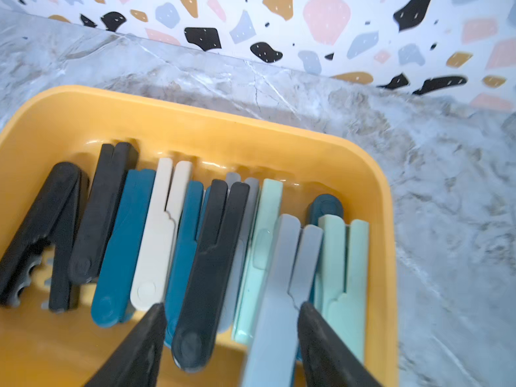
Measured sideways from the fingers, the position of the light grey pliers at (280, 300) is 0.04 metres right.
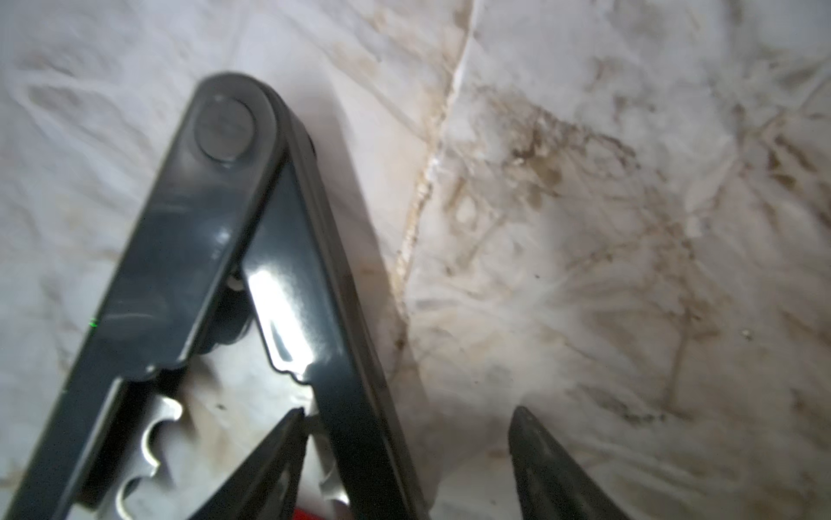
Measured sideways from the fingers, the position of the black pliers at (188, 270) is 0.06 metres left.
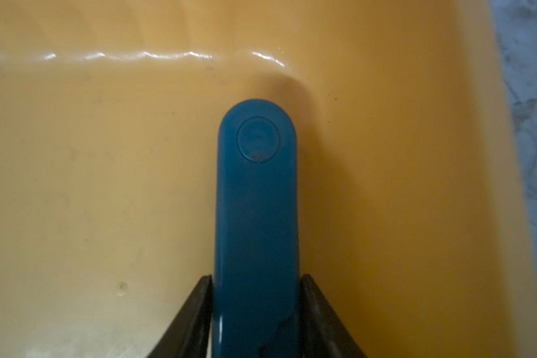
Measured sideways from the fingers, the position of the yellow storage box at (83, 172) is 0.08 metres left.
